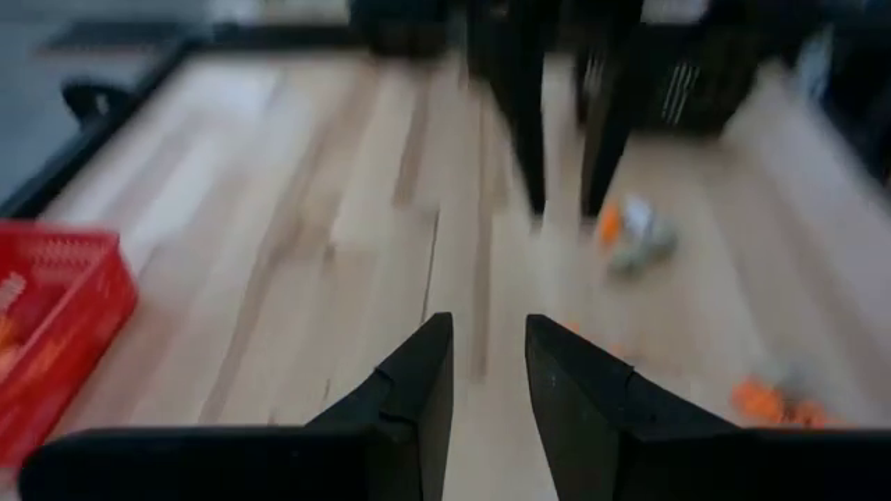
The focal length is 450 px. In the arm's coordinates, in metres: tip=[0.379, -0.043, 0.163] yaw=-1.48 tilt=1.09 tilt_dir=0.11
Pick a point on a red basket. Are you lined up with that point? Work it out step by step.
Red basket: pixel (73, 256)
Where the gripper would land if it went straight down: below the picture
Gap right in the picture ≈ -0.283 m
Gap up in the picture ≈ 0.150 m
Picture right, in the arm's axes = (cos(yaw), sin(yaw)) = (cos(-1.48), sin(-1.48)) = (0.091, -0.996)
Picture up, in the arm's axes = (-sin(yaw), cos(yaw)) = (0.996, 0.091)
Move = gap right × picture right + gap up × picture up = -0.283 × (0.091, -0.996) + 0.150 × (0.996, 0.091) = (0.124, 0.296) m
Target = tip + move = (0.379, -0.043) + (0.124, 0.296) = (0.503, 0.253) m
Distance to move = √(0.124² + 0.296²) = 0.321 m
Lined up (within 0.02 m)? 0.321 ≥ 0.02, so no
